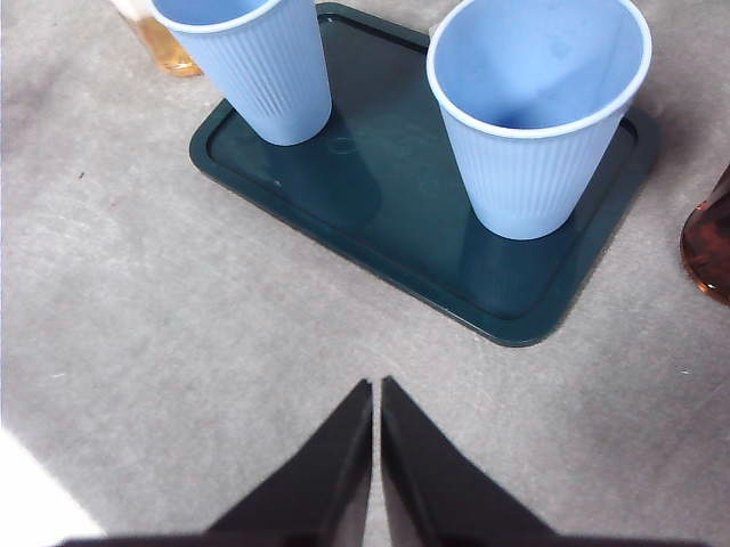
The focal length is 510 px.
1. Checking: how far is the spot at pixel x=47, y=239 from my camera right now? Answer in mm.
Looks like 355 mm.
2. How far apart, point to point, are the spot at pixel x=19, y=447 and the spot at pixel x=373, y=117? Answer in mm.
I get 291 mm.
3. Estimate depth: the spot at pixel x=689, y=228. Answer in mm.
Somewhere near 253 mm.
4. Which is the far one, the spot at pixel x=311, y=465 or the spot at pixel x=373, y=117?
Looks like the spot at pixel x=373, y=117.
